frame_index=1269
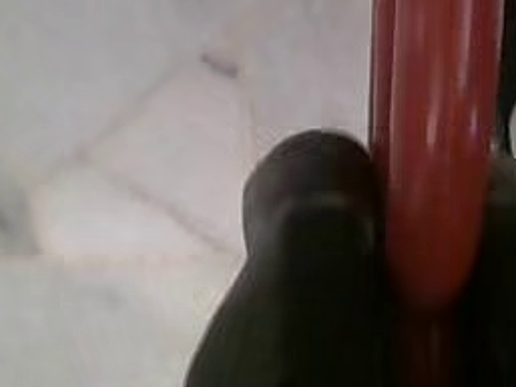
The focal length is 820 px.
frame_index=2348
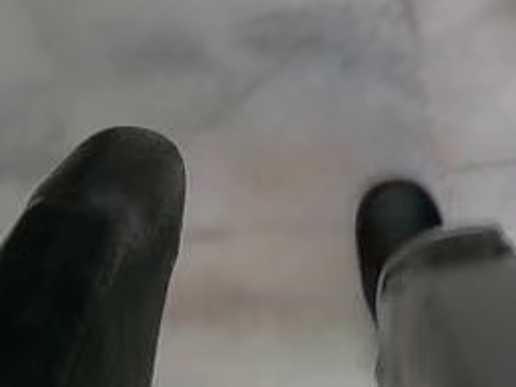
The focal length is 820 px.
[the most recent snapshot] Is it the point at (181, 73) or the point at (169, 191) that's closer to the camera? The point at (169, 191)
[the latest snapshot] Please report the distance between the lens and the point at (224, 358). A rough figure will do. 709 millimetres
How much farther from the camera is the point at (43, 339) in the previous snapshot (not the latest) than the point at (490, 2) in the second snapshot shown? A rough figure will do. 106 millimetres
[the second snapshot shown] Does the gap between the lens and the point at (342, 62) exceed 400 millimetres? Yep
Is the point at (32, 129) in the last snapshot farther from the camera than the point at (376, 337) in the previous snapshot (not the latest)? Yep
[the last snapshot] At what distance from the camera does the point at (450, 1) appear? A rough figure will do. 643 millimetres
